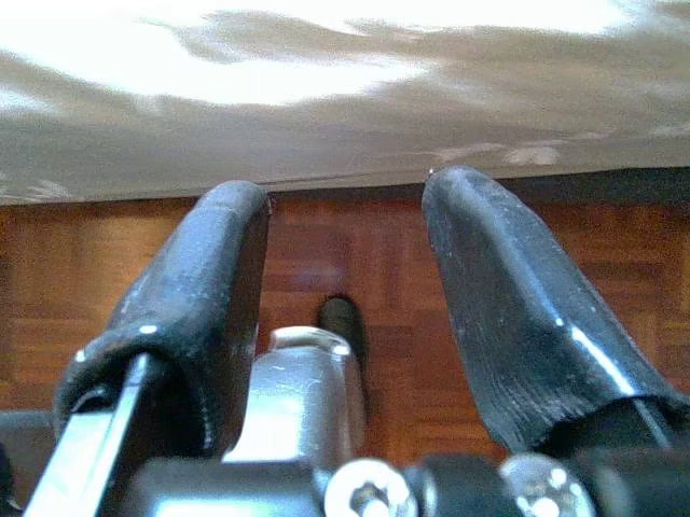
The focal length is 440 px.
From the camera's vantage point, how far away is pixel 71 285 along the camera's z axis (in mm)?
669

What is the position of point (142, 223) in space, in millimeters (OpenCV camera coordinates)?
(-310, -48, 658)

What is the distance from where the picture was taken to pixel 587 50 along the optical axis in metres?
0.226

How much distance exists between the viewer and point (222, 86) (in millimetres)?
247

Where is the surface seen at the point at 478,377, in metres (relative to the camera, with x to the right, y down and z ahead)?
(0.023, 0.021, 0.073)

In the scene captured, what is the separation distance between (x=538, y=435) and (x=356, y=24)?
0.221 meters

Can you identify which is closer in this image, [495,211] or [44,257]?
[495,211]

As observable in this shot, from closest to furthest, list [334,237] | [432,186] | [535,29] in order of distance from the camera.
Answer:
[432,186], [535,29], [334,237]

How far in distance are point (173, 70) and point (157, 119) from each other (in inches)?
1.30

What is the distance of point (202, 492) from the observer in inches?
1.82

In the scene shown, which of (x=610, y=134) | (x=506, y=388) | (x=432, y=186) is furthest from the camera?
(x=610, y=134)

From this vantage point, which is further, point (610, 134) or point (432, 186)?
point (610, 134)

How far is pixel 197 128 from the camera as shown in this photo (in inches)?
10.60

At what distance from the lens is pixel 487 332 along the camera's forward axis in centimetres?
6.9

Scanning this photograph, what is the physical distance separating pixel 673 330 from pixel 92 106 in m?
0.846

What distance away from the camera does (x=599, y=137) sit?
0.301 meters

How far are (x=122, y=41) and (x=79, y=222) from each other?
516 millimetres

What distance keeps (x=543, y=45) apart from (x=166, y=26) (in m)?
0.202

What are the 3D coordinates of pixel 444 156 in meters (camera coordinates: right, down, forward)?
(0.077, -0.076, 0.330)

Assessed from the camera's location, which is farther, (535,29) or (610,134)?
(610,134)

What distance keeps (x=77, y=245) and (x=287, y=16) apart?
1.942 ft

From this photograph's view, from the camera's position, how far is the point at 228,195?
0.077m

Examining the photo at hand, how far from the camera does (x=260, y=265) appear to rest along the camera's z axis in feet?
0.265
